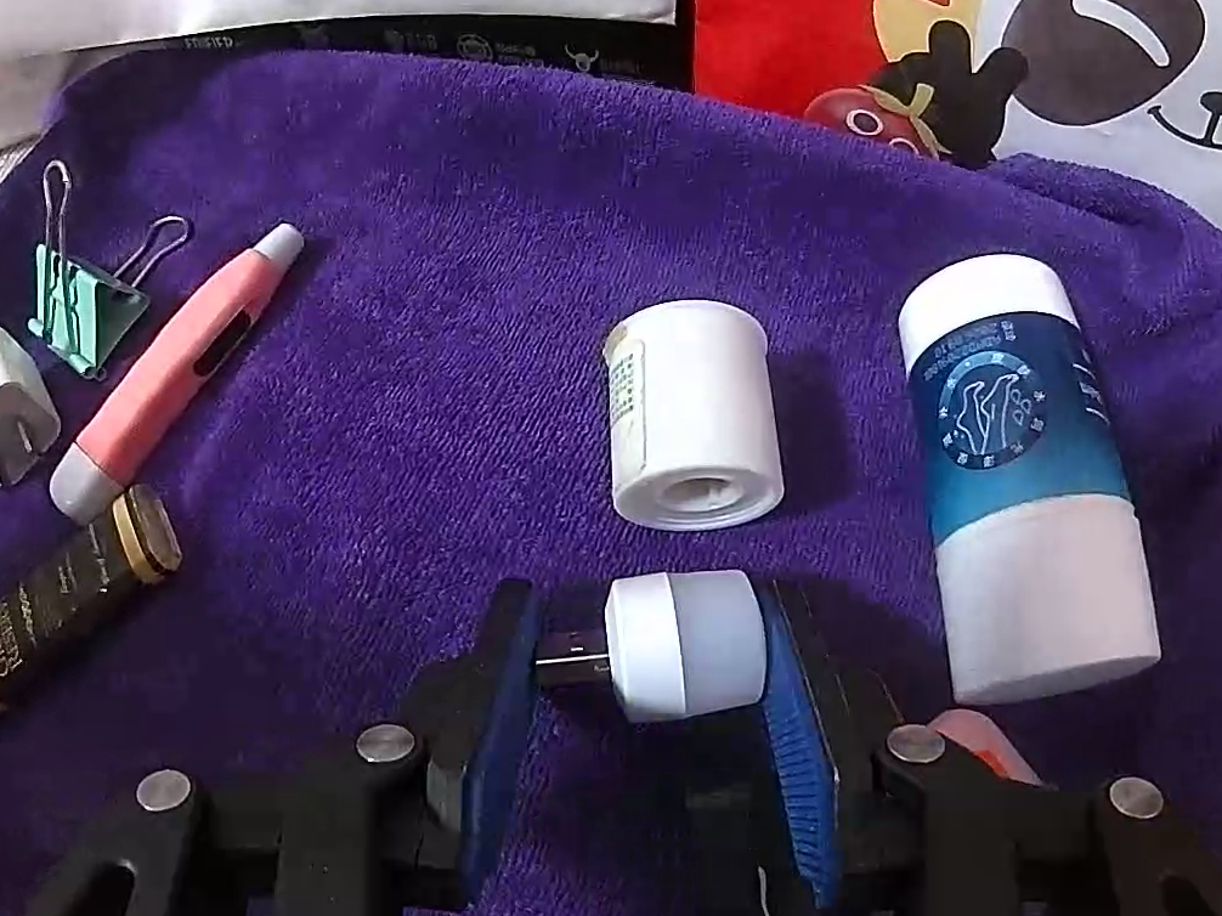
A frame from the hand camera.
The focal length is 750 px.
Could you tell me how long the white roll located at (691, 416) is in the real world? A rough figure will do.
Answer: That's around 4 centimeters.
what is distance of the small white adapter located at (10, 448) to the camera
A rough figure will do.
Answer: Its depth is about 13 centimeters.
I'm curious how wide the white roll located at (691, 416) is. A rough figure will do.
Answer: About 3 centimeters, judging by the image.
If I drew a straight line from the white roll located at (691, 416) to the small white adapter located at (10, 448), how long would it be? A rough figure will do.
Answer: Straight line: 17 centimeters.
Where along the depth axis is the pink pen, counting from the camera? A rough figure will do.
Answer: Estimated at 13 centimeters.
